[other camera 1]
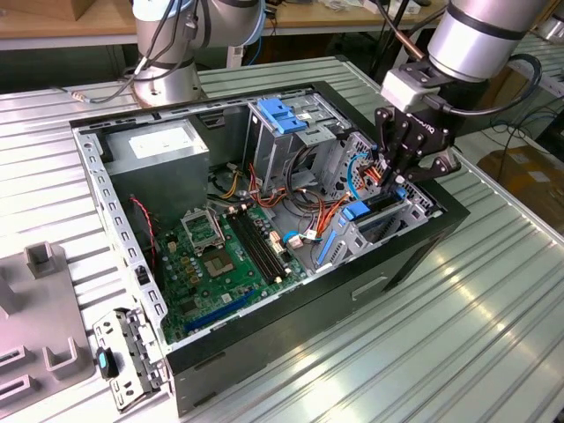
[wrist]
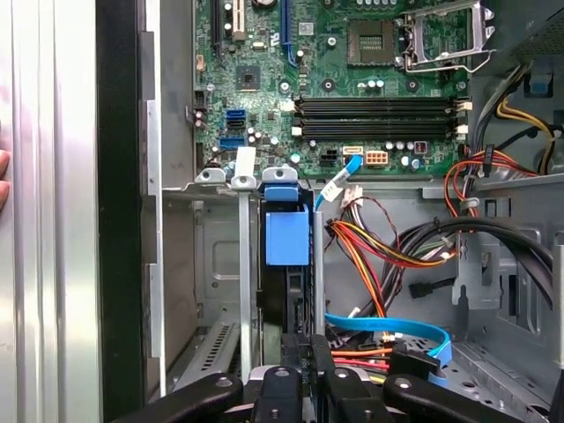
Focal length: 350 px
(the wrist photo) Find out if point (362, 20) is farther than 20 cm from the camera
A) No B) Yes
B
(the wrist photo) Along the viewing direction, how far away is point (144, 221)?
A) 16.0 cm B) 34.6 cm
A
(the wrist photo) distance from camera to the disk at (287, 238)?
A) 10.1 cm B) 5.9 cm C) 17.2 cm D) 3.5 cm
C
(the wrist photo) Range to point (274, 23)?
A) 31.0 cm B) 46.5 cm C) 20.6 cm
A
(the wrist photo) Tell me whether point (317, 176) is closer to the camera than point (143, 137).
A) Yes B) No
B
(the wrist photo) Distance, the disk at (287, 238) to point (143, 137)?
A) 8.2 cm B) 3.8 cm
A
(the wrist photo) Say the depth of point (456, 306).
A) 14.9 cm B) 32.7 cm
B
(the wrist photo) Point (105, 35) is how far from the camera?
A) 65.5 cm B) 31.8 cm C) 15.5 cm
C
